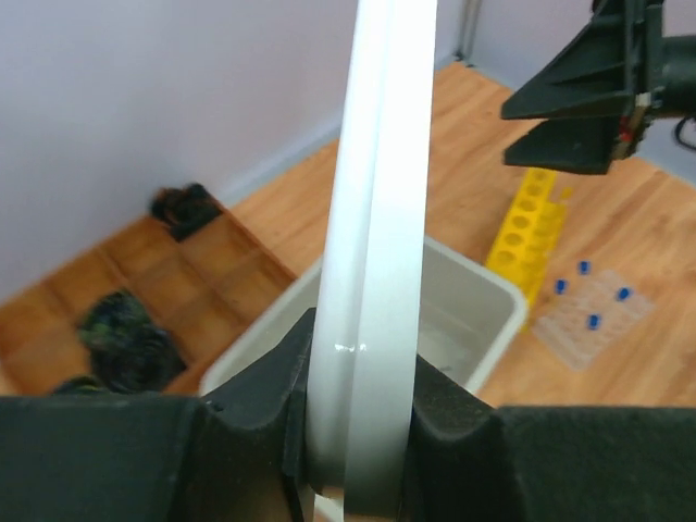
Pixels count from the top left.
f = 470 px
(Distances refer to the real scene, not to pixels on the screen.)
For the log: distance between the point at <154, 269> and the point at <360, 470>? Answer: The segment joining the point at <154, 269> and the point at <360, 470> has a length of 63.5 cm.
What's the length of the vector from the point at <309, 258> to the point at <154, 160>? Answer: Measured point to point, the point at <309, 258> and the point at <154, 160> are 25.6 cm apart.
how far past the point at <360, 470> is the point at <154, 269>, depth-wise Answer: The distance from the camera to the point at <154, 269> minus the distance to the point at <360, 470> comes out to 57.4 cm.
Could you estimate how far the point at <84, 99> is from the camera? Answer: The image puts the point at <84, 99> at a depth of 54.1 cm.
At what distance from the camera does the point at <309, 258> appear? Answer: The point at <309, 258> sits 70.3 cm from the camera.
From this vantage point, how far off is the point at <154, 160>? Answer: The image puts the point at <154, 160> at a depth of 65.6 cm.
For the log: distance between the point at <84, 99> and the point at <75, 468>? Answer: The segment joining the point at <84, 99> and the point at <75, 468> has a length of 61.8 cm.
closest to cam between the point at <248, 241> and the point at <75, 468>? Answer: Of the point at <248, 241> and the point at <75, 468>, the camera is closer to the point at <75, 468>.
